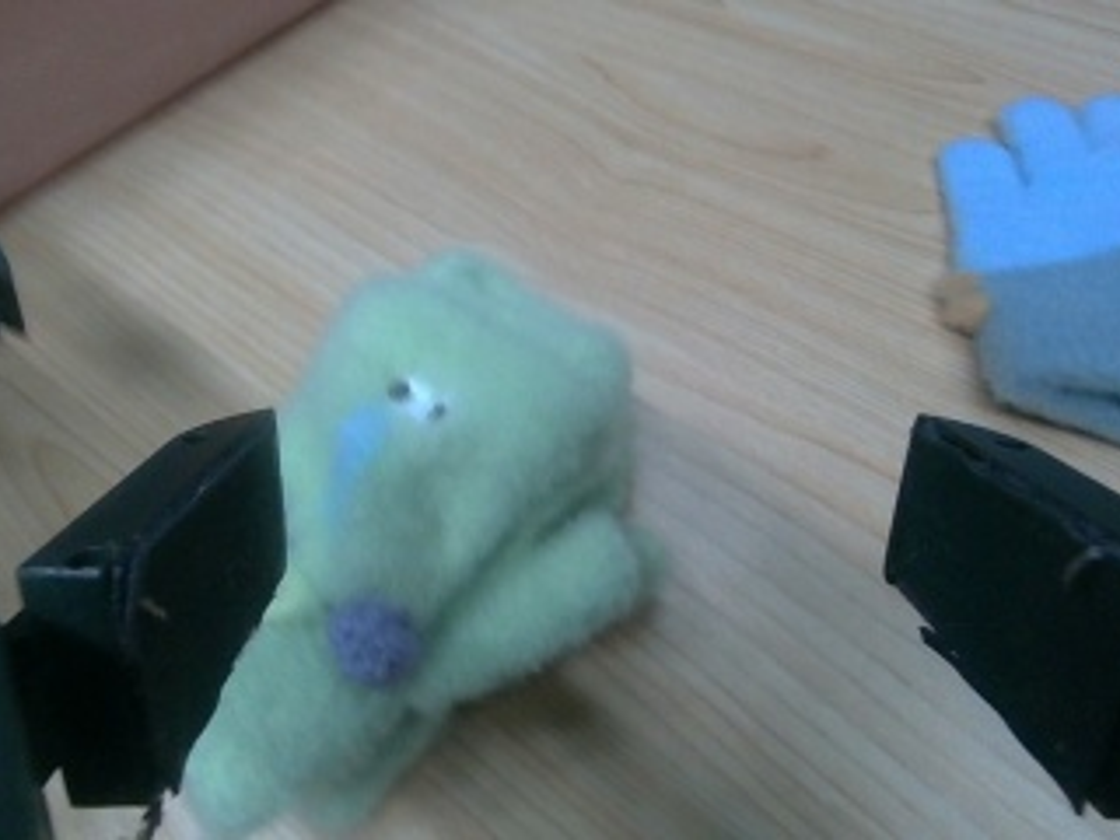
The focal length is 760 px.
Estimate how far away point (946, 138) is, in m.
0.242
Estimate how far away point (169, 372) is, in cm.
22.0
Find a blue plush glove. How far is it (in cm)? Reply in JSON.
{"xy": [1100, 204], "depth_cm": 20.6}
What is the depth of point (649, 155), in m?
0.251
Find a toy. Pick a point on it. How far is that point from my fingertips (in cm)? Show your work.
Where the fingertips would meet: pixel (570, 463), depth ≈ 11.2 cm
Toy: pixel (470, 561), depth ≈ 14.1 cm
Forward = object depth - fingertip depth = 14.1 - 11.2 = 2.9 cm
Right of the fingertips ≈ -1.6 cm
Down from the fingertips ≈ 2.0 cm
Distance = sqrt(forward^2 + right^2 + down^2) = sqrt(2.9^2 + (-1.6)^2 + 2.0^2) = 3.9 cm
